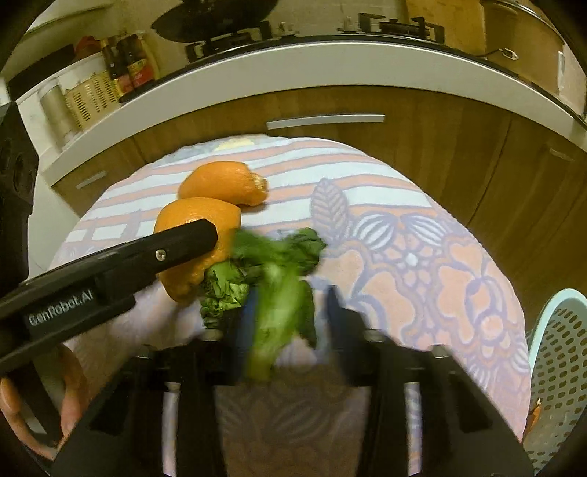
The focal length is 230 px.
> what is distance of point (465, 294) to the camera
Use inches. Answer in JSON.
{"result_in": 4.3}
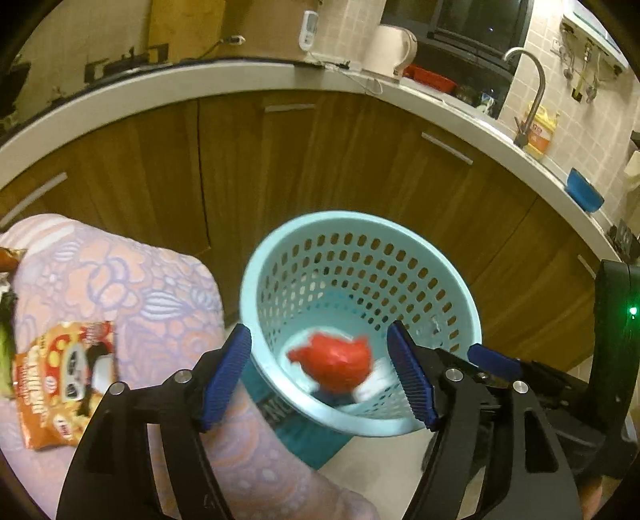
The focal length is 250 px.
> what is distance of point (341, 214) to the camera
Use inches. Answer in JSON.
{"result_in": 12.5}
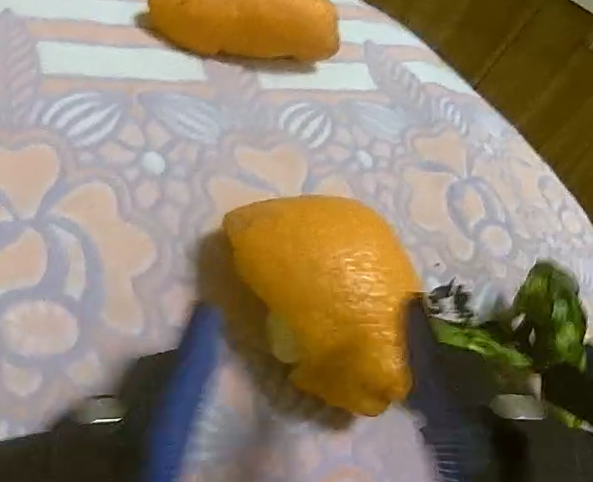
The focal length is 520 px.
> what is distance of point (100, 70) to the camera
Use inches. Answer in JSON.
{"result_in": 7.3}
